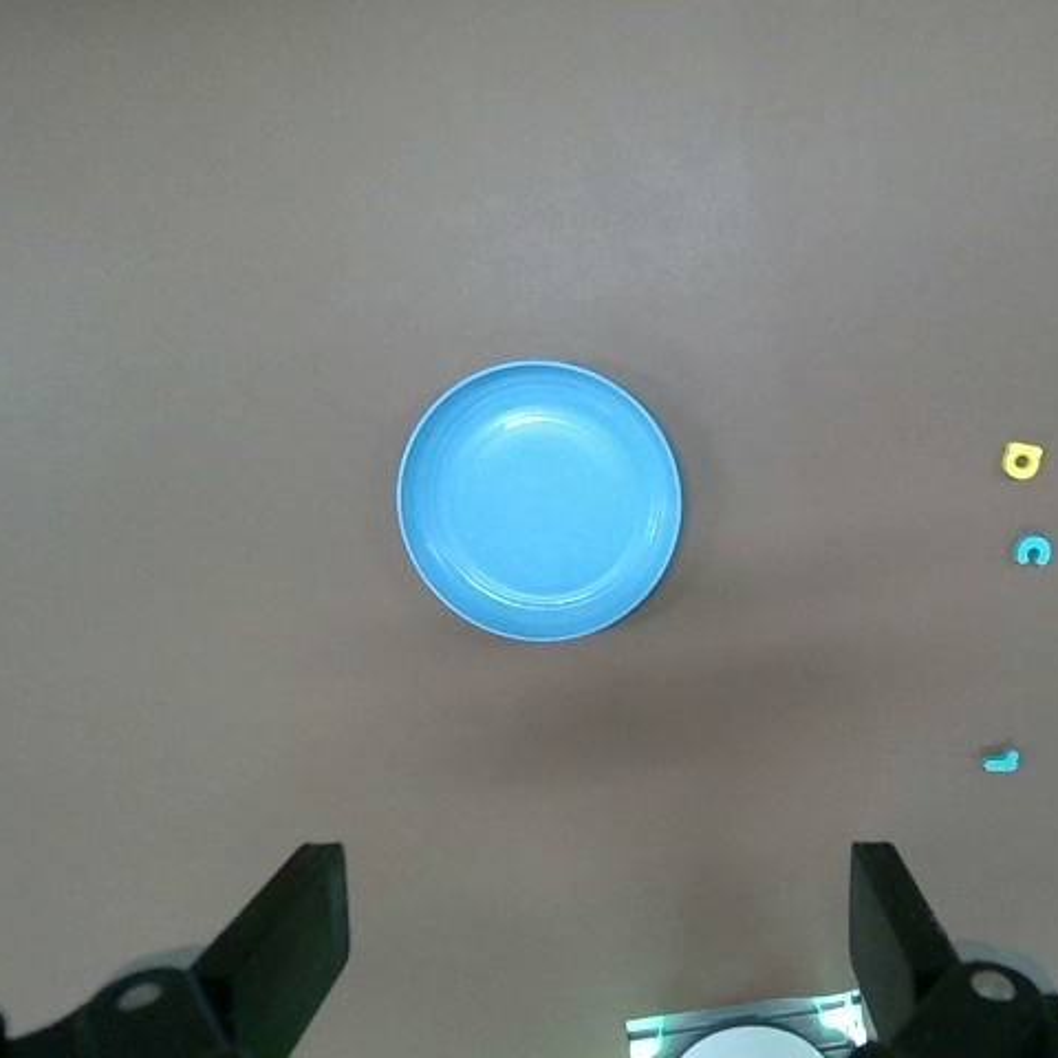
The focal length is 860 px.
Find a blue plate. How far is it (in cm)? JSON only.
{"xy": [543, 501], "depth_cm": 61.2}
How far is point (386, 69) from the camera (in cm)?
56.3
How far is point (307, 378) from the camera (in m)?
0.60
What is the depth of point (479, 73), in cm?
56.3
